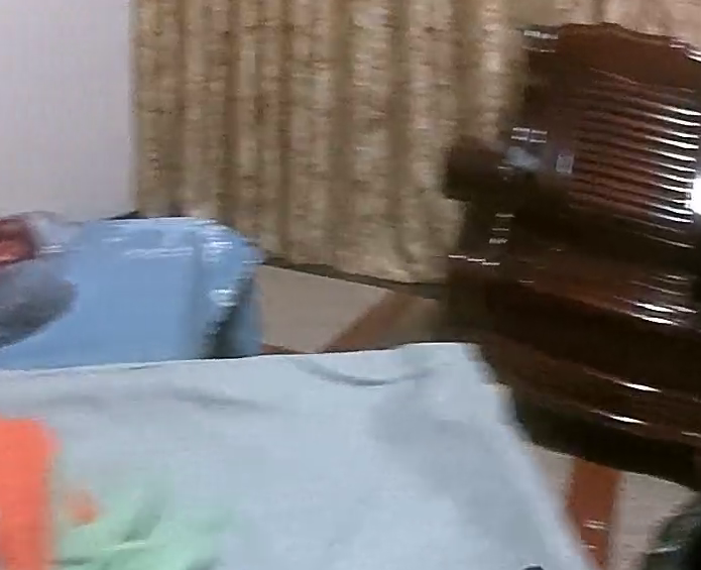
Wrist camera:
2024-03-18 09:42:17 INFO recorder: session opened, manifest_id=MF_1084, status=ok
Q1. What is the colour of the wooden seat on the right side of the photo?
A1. The wooden seat is dark reddish-brown.

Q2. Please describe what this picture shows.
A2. The picture is a blurry indoor view of a pale covered surface with orange and light green items at its left edge, with a glossy blue object, a patterned curtain and a dark wooden seat behind it.

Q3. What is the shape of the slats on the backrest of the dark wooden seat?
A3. The slats are long, narrow and roughly straight.

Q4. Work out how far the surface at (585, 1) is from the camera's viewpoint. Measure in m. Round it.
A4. 1.7

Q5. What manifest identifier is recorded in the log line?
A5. MF_1084

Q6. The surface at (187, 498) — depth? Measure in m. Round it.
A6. 0.4

